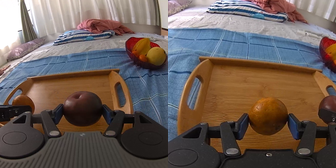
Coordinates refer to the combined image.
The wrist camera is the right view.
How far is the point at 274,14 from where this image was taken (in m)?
0.901

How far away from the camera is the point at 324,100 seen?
0.191 metres

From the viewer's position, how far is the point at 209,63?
0.982 feet

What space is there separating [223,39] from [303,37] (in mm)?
530

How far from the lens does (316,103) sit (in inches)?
10.55

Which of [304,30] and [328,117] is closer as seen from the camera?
[328,117]

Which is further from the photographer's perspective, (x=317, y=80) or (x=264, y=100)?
(x=317, y=80)

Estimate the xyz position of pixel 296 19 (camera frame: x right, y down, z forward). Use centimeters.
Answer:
(49.5, -76.6, 122.6)

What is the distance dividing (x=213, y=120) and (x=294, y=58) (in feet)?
1.190

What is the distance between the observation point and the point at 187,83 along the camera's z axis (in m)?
0.208

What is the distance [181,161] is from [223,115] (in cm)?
16.7

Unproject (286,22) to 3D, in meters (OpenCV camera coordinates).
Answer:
(0.303, -0.577, 0.999)

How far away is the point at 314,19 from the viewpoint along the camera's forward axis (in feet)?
4.613

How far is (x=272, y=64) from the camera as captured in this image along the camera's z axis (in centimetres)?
33.5

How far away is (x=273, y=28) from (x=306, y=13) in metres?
1.026

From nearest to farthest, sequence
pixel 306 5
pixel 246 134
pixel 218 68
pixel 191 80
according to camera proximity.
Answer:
pixel 246 134 → pixel 191 80 → pixel 218 68 → pixel 306 5

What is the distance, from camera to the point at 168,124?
175 mm
